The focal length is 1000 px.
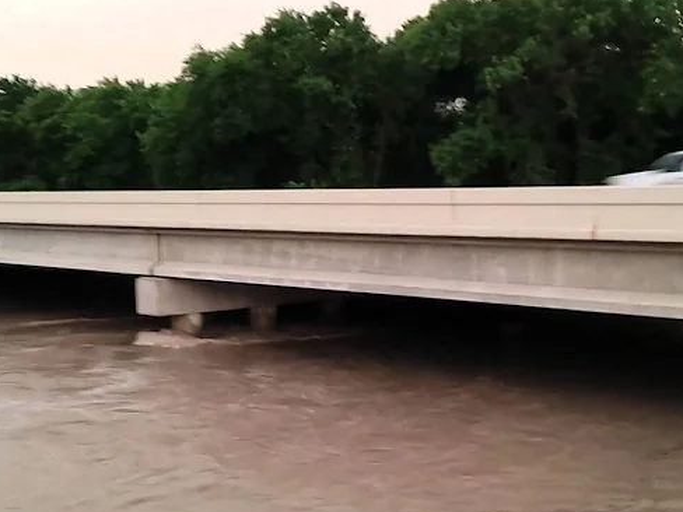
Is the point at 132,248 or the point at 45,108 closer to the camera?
the point at 132,248

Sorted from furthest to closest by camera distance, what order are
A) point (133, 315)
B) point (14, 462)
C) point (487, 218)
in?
1. point (133, 315)
2. point (487, 218)
3. point (14, 462)

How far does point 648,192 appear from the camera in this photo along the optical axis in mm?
11520

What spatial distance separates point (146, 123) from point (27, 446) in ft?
119

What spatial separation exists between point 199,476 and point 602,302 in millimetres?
5274

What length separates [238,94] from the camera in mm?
35643

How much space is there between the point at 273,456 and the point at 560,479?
9.96 feet

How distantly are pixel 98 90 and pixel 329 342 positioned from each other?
110ft

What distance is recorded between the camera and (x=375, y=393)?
14.3 metres

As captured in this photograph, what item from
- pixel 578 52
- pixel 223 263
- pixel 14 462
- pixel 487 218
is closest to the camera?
pixel 14 462

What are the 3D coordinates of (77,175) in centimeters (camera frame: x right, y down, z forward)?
(-1290, -393, 4901)

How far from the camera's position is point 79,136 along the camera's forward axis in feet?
157

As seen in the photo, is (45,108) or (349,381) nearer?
(349,381)

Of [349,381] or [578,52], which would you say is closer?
[349,381]

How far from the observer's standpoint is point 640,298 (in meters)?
11.8

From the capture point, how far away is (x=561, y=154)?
107 ft

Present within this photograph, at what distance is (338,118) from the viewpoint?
117ft

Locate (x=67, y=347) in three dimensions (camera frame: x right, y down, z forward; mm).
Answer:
(-5167, 1731, 18933)

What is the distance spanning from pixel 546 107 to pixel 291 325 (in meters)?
15.1

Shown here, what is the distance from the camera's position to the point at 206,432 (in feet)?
39.2

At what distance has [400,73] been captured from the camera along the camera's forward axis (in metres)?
35.4

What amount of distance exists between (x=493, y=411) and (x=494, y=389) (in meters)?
1.58

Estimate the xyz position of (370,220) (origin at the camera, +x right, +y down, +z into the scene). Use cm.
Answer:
(42, -53, 1477)
